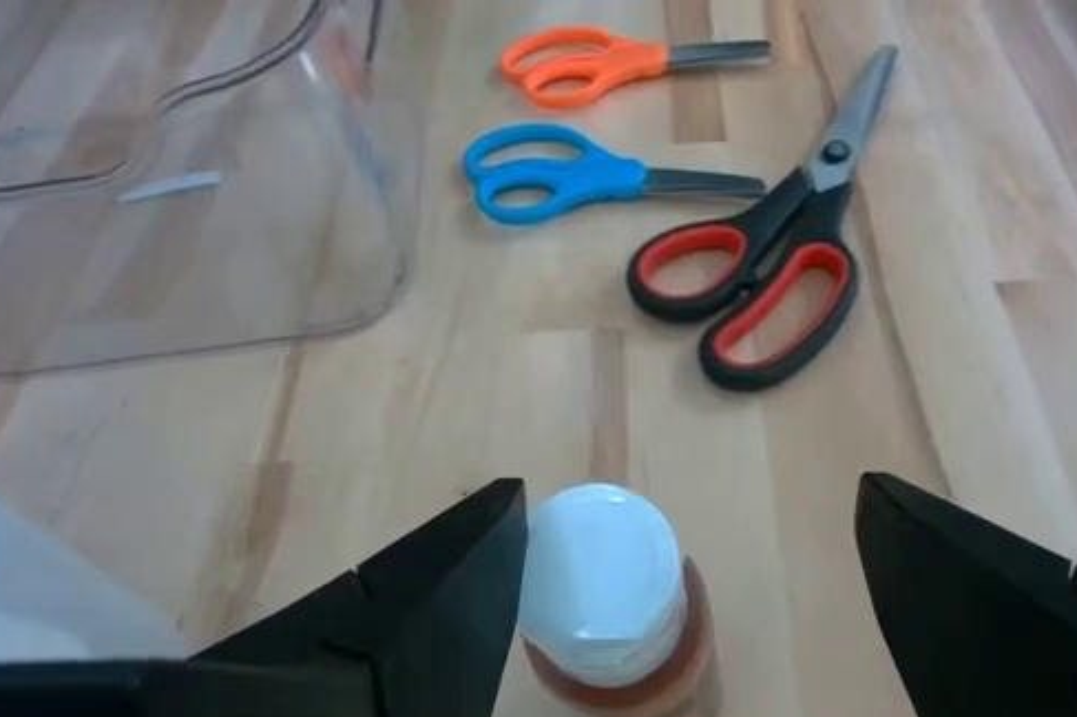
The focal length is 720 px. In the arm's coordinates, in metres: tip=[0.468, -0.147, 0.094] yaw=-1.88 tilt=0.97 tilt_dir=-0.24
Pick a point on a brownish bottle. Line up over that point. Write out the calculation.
Brownish bottle: at (611, 609)
Going straight down, the gripper lands at: (715, 682)
Offset right in the picture ≈ -0.015 m
Offset up in the picture ≈ -0.012 m, ignoring height (the point only appears above the landing spot because of the viewpoint)
Picture right, in the arm's axes = (cos(yaw), sin(yaw)) = (cos(-1.88), sin(-1.88)) = (-0.304, -0.953)
Picture up, in the arm's axes = (-sin(yaw), cos(yaw)) = (0.953, -0.304)
Move = offset right × picture right + offset up × picture up = -0.015 × (-0.304, -0.953) + (-0.012) × (0.953, -0.304) = (-0.007, 0.018) m
Goal = tip + move = (0.468, -0.147) + (-0.007, 0.018) = (0.461, -0.129) m
Distance to move = √((-0.007)² + 0.018²) = 0.019 m
Lined up to begin with (within 0.02 m)? 0.019 < 0.02, so yes
